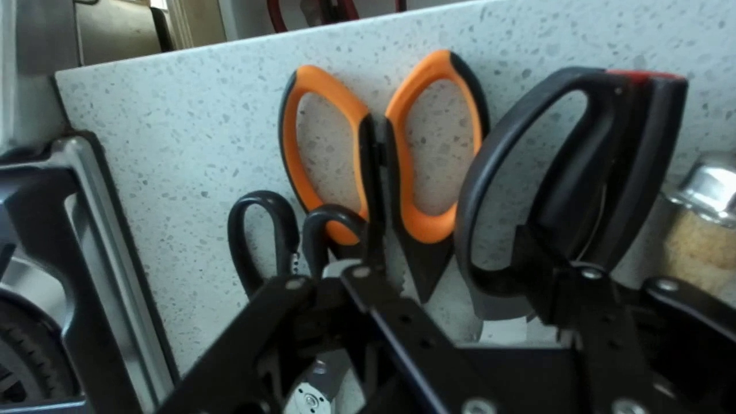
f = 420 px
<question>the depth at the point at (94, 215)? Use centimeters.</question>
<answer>Looks like 21.9 cm.</answer>
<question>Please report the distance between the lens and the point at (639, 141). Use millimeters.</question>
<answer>Depth: 149 mm.</answer>
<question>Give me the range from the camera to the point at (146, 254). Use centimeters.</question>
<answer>24.0 cm or so.</answer>
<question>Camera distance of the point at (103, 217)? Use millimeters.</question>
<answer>It's 223 mm away.</answer>
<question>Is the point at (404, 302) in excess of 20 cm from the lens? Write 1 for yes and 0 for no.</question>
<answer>0</answer>
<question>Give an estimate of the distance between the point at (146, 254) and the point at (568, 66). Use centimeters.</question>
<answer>Somewhere around 23.4 cm.</answer>
